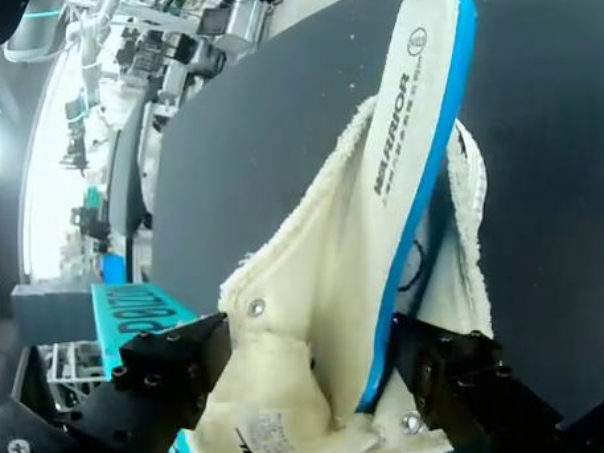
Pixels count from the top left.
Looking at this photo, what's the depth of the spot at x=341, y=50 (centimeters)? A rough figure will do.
20 centimeters
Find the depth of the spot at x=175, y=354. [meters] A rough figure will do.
0.07 meters
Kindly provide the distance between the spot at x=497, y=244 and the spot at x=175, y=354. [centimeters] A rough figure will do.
15 centimeters
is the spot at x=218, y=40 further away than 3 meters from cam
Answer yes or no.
no
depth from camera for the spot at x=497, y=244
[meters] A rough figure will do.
0.12 meters
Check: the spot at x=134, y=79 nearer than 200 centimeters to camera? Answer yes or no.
no
